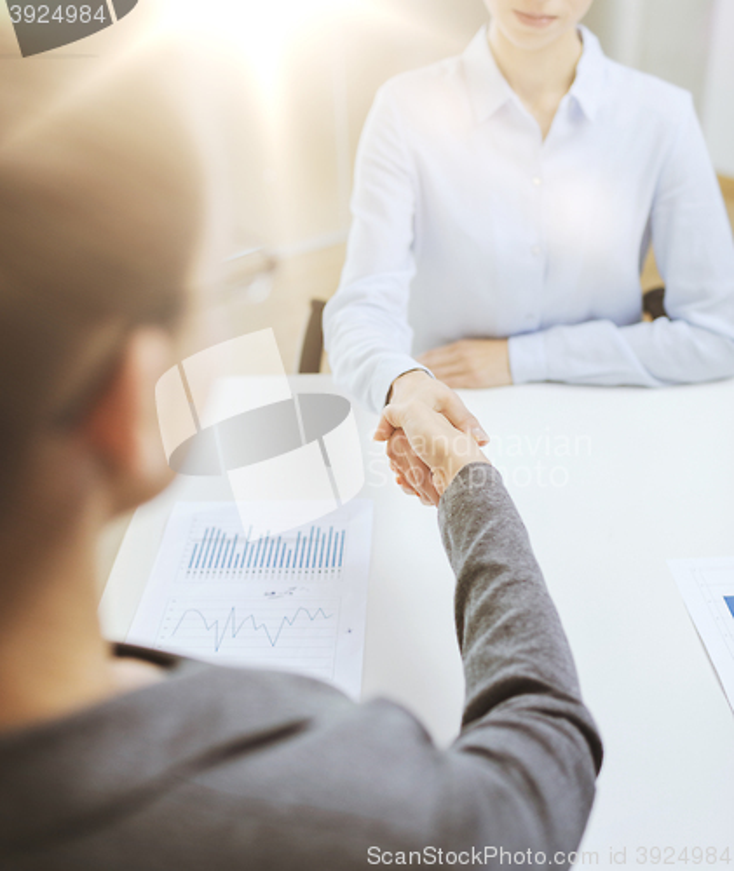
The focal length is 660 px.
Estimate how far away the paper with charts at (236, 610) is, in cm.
53.0
